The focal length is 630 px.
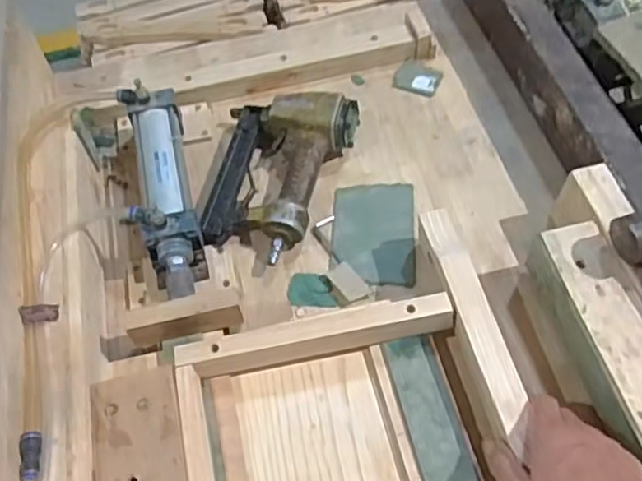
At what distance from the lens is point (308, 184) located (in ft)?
2.432

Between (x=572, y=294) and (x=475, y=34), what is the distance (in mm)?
455

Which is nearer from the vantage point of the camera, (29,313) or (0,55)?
(29,313)

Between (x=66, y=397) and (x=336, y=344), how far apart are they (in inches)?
10.09

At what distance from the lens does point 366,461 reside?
597 mm

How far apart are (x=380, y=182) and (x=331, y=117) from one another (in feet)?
0.328

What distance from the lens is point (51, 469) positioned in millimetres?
525

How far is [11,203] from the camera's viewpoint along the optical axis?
0.626 metres

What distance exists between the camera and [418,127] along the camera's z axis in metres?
0.833

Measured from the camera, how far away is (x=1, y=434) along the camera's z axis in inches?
19.75

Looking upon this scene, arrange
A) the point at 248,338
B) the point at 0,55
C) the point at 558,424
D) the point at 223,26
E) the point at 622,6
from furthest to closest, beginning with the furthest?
the point at 223,26 → the point at 622,6 → the point at 0,55 → the point at 248,338 → the point at 558,424

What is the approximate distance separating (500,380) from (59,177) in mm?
511

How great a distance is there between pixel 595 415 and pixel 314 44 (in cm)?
58.6

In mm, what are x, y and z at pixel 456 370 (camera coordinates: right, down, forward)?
(137, 132, 659)

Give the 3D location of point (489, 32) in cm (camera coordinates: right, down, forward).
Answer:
(23.0, -28.7, 88.6)

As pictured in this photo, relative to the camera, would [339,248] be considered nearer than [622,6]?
Yes

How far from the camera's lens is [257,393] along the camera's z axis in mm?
631

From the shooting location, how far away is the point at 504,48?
855mm

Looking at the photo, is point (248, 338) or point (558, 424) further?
point (248, 338)

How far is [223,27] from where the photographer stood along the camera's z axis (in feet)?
5.641

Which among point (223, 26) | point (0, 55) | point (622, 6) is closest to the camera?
point (0, 55)

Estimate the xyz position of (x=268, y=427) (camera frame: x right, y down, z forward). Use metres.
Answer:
(-0.052, 0.183, 0.615)

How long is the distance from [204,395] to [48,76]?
0.529 metres
